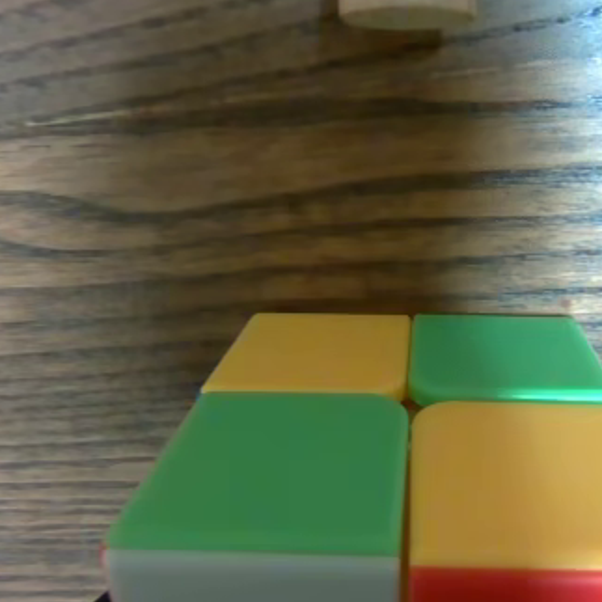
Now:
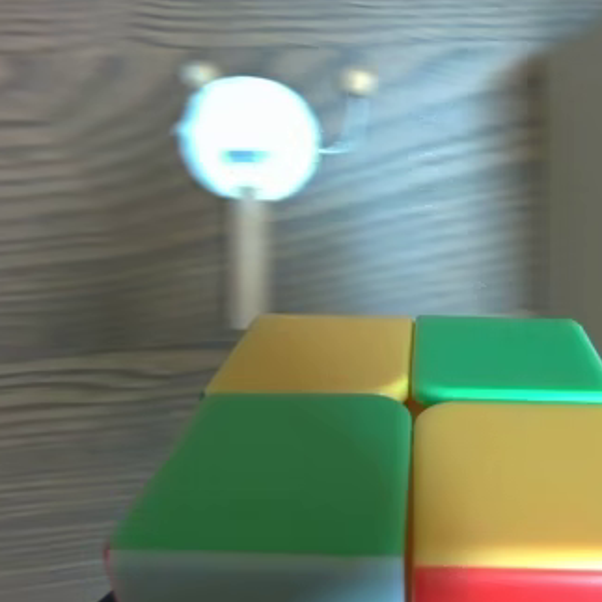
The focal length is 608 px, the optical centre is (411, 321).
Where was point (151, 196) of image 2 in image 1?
out of view
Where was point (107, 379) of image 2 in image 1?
[9, 221]
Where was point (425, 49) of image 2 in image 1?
out of view
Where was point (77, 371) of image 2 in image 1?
out of view
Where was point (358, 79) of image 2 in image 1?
out of view
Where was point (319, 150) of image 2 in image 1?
out of view
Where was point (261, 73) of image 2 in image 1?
out of view
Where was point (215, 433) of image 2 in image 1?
on the gripper
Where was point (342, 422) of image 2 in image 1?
on the gripper
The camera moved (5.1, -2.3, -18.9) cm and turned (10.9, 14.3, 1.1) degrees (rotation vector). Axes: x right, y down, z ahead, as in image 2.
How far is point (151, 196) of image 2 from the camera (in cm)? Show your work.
Match in image 1: out of view, so can't triangulate
Depth by eye: about 25.2 cm
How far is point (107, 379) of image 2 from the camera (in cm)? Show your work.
Match in image 1: (9, 221)
Lens distortion: small
Without the rotation = (9, 221) rotated by (-10.9, -14.3, -1.1) degrees = (-251, 340)
Parallax in x = -251 - 107 = -358 px
Pixels from centre = -251 - 411 = -662 px
Depth = (focal length * move right - pixels from centre * move ahead) / parallax = (608 * 5.1 - (-662) * (-18.9)) / (-358) = (3100.8 - 12511.8) / (-358) = -9411 / (-358) = 26.3 cm
